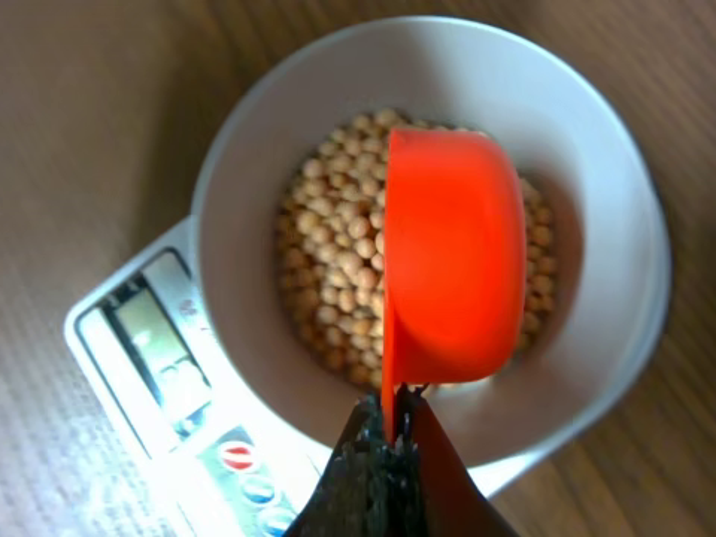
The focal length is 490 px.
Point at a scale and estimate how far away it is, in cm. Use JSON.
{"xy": [230, 476], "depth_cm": 18.3}
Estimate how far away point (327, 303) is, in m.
0.156
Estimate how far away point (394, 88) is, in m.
0.152
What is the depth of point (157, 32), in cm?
23.0
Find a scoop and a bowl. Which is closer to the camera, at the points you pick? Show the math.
Scoop: pixel (452, 188), depth ~ 9.5 cm
Bowl: pixel (449, 69), depth ~ 14.2 cm
Depths: 9.5 < 14.2
Closer to the camera: scoop
